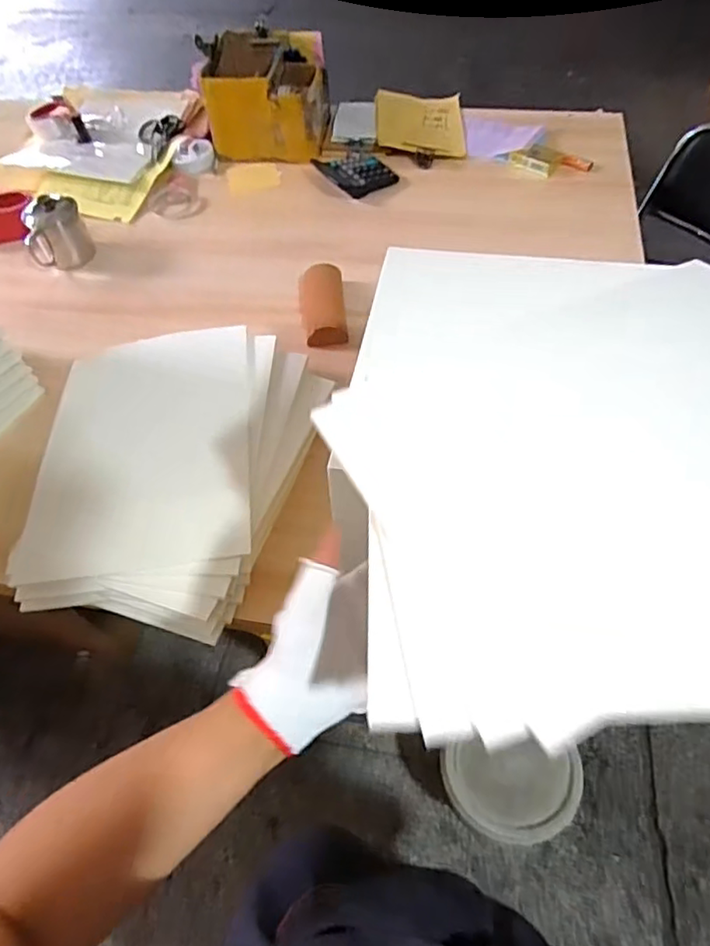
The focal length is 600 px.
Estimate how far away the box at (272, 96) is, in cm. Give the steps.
Opposite edges: (264, 30), (264, 162)
Physical span ~ 27.9 cm
Span in the image = 162 - 30 = 132 px
Distance from the camera = focal length * physical span / span in the image = 600 * 27.9 / 132 = 126.8 cm
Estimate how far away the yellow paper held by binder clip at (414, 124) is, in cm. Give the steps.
Opposite edges: (375, 125), (464, 125)
Physical span ~ 19.2 cm
Span in the image = 464 - 375 = 89 px
Distance from the camera = focal length * physical span / span in the image = 600 * 19.2 / 89 = 129.4 cm
